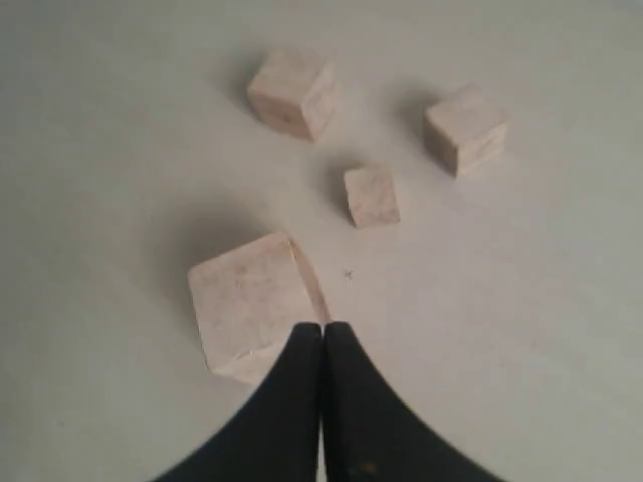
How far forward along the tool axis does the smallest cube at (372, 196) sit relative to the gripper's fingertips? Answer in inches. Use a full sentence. In the gripper's forward direction, the gap from the tips to the smallest cube at (372, 196) measures 11.1 inches.
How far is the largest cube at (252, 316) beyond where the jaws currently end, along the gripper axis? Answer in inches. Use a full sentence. The largest cube at (252, 316) lies ahead of the gripper tips, along the gripper axis, by 7.2 inches.
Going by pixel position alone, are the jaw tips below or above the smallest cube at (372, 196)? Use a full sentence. In the image, the jaw tips are below the smallest cube at (372, 196).
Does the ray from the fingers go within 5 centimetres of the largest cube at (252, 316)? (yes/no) no
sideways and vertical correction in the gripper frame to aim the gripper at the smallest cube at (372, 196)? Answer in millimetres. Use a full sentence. To center the smallest cube at (372, 196) on the tool axis, the gripper moves 46 millimetres to the right and 50 millimetres down.
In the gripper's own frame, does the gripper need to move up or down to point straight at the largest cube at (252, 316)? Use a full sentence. In the end effector's frame, the vertical direction toward the largest cube at (252, 316) is down.
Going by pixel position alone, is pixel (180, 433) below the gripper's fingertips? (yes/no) Yes.
